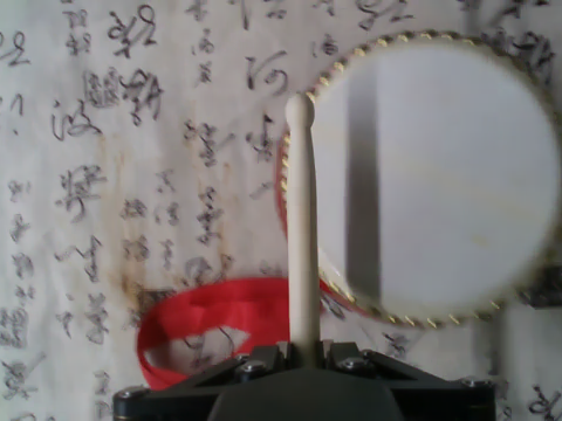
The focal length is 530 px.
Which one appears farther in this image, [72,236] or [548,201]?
[72,236]

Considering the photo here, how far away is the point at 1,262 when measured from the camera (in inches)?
17.40

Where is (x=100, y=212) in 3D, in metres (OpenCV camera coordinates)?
(-0.143, 0.001, 0.431)

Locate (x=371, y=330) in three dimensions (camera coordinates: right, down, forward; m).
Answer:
(0.070, 0.092, 0.404)

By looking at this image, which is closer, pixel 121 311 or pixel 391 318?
pixel 391 318

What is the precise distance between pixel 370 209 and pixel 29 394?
32.7cm

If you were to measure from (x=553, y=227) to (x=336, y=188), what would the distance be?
119 mm

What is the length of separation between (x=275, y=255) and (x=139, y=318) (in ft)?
0.391

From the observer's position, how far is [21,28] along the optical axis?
43.5cm

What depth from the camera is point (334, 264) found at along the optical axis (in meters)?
0.295

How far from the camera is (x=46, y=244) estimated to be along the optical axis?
43.7 cm

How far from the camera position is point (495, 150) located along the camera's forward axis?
0.919ft

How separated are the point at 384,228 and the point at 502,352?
7.01 inches

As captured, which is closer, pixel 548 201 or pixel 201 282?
pixel 548 201

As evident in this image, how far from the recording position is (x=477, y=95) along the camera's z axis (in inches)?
11.07

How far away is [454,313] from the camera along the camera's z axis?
0.951 ft

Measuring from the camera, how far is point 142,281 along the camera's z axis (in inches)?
16.83

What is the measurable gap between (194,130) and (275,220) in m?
0.095

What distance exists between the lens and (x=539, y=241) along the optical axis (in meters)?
0.280

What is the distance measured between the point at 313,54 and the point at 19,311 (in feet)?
1.019

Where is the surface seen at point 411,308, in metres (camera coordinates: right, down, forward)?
(0.073, 0.055, 0.292)
